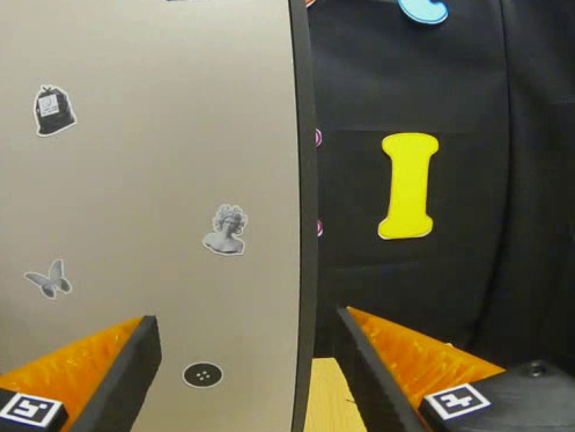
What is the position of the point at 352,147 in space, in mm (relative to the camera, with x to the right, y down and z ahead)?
(149, -170, 818)

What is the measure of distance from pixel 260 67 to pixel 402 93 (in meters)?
0.611

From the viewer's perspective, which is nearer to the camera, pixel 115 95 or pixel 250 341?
pixel 115 95

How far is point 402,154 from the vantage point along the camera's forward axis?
83.0cm

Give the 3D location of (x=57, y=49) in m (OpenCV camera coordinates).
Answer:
(-0.199, -0.158, 0.246)

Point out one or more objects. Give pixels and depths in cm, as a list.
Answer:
- cabinet door [130, 166]: 28.5 cm

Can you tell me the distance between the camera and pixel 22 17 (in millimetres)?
229

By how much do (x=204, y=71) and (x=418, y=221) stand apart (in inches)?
28.83

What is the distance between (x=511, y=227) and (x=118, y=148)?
3.056 ft

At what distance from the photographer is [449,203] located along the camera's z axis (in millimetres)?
866

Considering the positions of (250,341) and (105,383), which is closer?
(105,383)

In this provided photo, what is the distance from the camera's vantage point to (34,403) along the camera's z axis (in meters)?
0.068

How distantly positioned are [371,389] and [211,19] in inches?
12.16

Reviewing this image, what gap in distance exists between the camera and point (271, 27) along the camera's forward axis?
0.276 meters

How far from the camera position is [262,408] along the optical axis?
14.70 inches

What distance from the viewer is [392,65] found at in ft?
2.526

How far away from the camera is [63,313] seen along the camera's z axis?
1.006 ft

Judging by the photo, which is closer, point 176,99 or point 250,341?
point 176,99
